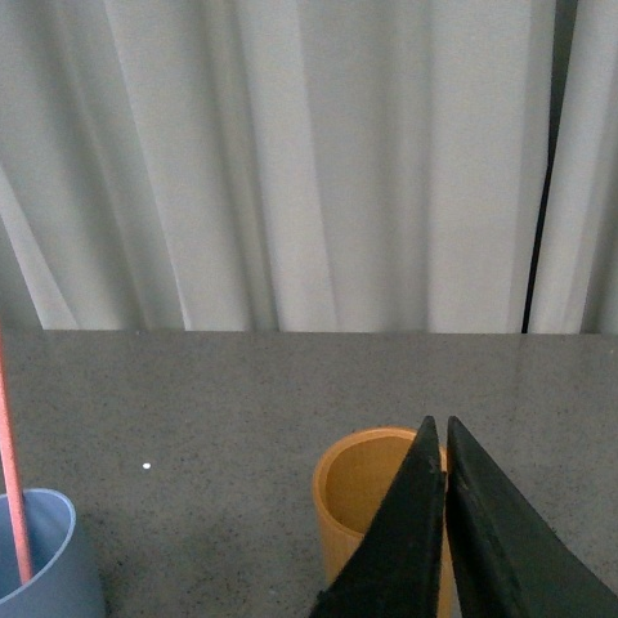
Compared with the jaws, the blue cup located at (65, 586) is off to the left.
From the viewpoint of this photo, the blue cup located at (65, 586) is 0.273 m away.
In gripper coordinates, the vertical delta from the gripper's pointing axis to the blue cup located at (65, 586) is 0.193 m down.
